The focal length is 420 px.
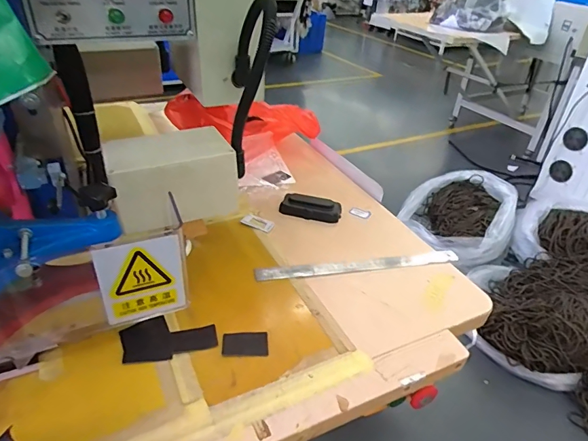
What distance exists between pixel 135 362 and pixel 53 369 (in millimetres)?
91

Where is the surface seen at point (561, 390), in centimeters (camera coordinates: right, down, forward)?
(86.8, 55.3, 135.4)

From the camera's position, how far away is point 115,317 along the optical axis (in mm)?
437

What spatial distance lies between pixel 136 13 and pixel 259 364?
47.3 centimetres

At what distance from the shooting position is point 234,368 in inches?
18.76

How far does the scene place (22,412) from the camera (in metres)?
0.416

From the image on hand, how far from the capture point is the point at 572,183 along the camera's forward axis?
204.1cm

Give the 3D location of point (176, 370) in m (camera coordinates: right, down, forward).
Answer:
(-0.131, 0.168, 0.466)

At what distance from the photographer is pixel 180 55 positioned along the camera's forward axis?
732 mm

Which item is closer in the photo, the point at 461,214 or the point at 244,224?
the point at 244,224

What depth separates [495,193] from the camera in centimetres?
207.5

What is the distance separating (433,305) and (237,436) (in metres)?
0.320

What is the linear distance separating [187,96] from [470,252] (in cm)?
142.3

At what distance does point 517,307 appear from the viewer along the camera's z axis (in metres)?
1.464

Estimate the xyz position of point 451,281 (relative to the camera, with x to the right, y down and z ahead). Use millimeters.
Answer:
(237, 92, 626)

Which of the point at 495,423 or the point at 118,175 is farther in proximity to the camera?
the point at 495,423

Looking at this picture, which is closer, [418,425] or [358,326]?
[358,326]

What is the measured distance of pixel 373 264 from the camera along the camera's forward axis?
64.2cm

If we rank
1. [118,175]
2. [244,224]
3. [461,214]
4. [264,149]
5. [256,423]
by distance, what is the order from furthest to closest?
[461,214]
[264,149]
[244,224]
[118,175]
[256,423]

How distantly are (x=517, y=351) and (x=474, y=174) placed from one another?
3.595 feet

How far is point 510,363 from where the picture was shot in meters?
1.401

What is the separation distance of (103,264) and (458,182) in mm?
2133

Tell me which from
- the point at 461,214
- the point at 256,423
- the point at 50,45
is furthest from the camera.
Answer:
the point at 461,214
